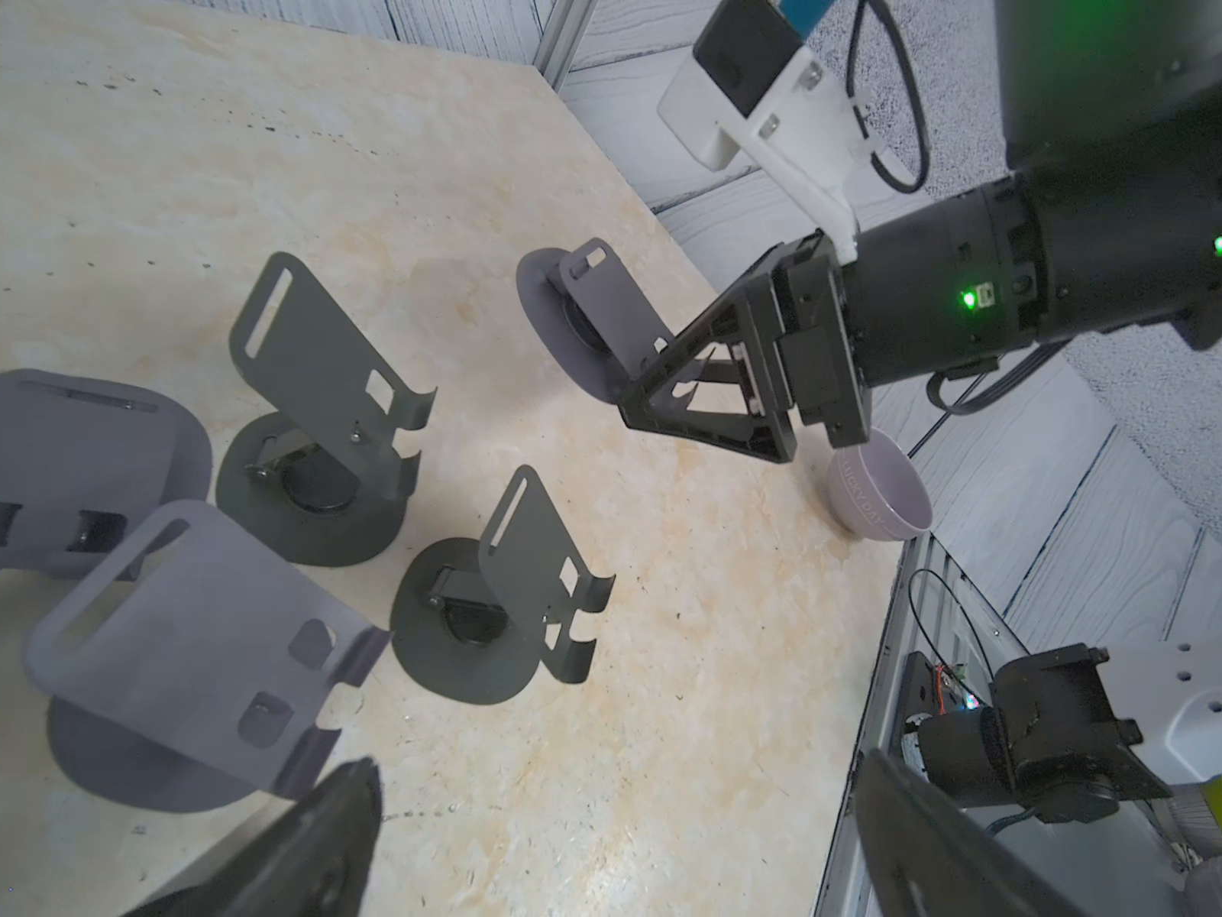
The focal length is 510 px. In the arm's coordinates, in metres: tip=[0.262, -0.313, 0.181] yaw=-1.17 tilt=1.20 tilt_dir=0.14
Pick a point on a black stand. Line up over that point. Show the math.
Black stand: at (448, 625)
Spot straight below the gripper: (381, 844)
Error right in the image ≈ 0.010 m
Error up in the image ≈ 0.088 m
Image right, in the arm's axes = (cos(yaw), sin(yaw)) = (cos(-1.17), sin(-1.17)) = (0.390, -0.921)
Image up, in the arm's axes = (-sin(yaw), cos(yaw)) = (0.921, 0.390)
Move = error right × image right + error up × image up = 0.010 × (0.390, -0.921) + 0.088 × (0.921, 0.390) = (0.085, 0.025) m
Target = tip + move = (0.262, -0.313) + (0.085, 0.025) = (0.347, -0.288) m
Distance to move = √(0.085² + 0.025²) = 0.089 m
Lined up before moving (within 0.02 m)? 0.089 ≥ 0.02, so no
